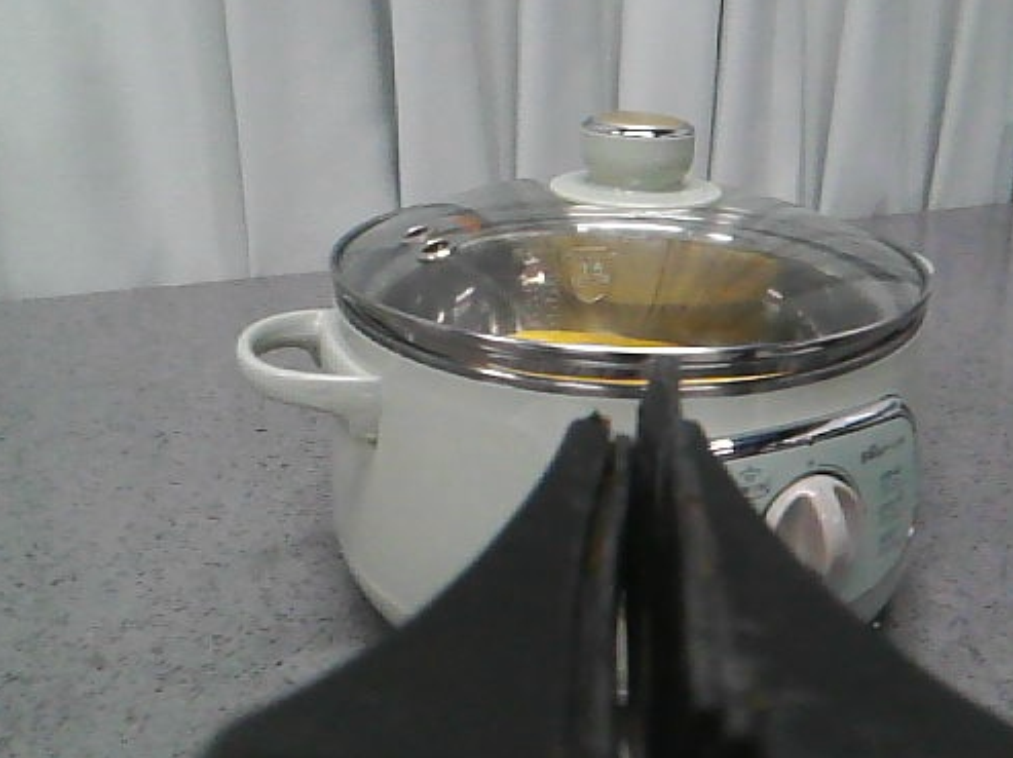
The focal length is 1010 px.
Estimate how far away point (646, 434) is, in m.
0.122
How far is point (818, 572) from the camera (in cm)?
32.1
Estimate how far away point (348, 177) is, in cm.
79.7
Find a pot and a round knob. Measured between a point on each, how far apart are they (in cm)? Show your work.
Pot: pixel (414, 342), depth: about 33.5 cm
Round knob: pixel (816, 516), depth: about 32.1 cm
Difference in the image plane: about 14.2 cm
Depth difference = 33.5 - 32.1 = 1.4 cm
Straight-line distance = sqrt(difference in the image plane^2 + depth difference^2) = sqrt(14.2^2 + 1.4^2) = 14.3 cm
